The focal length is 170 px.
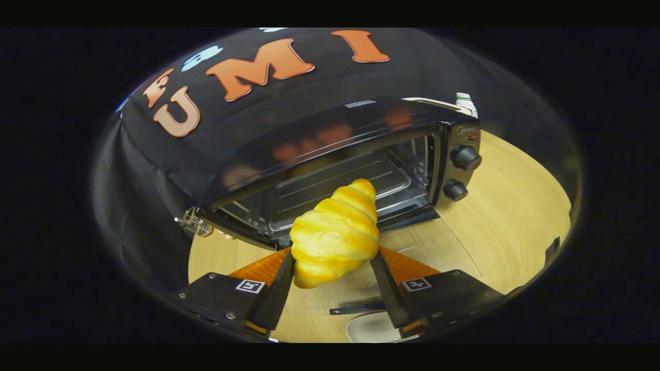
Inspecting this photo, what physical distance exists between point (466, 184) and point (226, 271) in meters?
0.523

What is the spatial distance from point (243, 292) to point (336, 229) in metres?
0.077

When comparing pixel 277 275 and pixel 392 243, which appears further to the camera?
pixel 392 243

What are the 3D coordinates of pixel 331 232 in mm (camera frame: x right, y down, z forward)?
(-2, 31, 113)

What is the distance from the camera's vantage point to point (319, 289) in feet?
0.722

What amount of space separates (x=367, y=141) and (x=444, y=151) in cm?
8.0

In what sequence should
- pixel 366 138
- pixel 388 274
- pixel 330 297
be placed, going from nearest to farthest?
pixel 388 274, pixel 366 138, pixel 330 297

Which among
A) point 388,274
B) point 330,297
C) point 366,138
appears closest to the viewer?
point 388,274

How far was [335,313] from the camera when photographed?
17.9 cm

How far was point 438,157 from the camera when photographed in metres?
0.147

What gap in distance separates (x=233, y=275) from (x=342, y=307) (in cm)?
17.7

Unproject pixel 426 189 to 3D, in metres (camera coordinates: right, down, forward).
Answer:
(0.122, -0.004, 0.199)

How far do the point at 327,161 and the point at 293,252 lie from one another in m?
0.094

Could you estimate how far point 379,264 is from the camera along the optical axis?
0.116m

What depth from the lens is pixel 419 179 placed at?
0.206 m

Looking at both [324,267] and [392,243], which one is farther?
[392,243]

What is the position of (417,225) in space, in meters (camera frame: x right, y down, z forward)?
(0.131, 0.060, 0.238)

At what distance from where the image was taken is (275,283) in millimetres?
87

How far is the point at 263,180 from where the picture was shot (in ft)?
0.505

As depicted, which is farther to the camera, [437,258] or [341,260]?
[437,258]

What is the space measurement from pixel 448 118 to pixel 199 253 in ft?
2.363

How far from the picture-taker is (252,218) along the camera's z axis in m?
0.251

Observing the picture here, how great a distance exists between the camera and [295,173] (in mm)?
152
